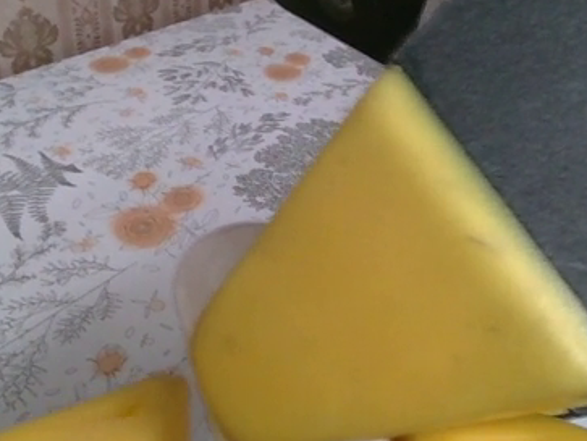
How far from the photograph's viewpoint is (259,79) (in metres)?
0.645

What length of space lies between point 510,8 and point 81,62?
65.1 centimetres

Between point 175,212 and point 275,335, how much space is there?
414mm

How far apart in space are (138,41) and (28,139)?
0.733 feet

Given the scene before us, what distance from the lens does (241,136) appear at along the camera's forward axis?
55.6cm

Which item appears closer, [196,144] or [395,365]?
[395,365]

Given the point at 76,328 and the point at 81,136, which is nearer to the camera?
the point at 76,328

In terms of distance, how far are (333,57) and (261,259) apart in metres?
0.671

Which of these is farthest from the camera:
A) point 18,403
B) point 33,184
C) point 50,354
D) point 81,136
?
point 81,136

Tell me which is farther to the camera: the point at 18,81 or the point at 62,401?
the point at 18,81

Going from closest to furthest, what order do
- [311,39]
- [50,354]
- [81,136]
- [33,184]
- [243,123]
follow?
[50,354], [33,184], [81,136], [243,123], [311,39]

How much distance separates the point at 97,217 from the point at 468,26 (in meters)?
0.428

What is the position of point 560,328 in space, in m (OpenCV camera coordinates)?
(0.020, 0.008, 0.049)

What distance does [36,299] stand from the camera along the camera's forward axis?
38.9cm

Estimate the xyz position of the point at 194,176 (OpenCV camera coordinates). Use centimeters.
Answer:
(-8.0, -3.6, 50.3)

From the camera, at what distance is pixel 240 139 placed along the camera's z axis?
0.553 meters

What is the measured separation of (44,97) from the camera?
579 mm

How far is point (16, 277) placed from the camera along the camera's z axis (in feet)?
1.318

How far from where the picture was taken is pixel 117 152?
0.520 metres

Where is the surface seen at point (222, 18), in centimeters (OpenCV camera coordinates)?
(-8.9, -25.3, 76.8)

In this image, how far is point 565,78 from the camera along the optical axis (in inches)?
2.16

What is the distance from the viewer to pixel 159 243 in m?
0.439

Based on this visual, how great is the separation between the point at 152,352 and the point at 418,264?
0.333 m
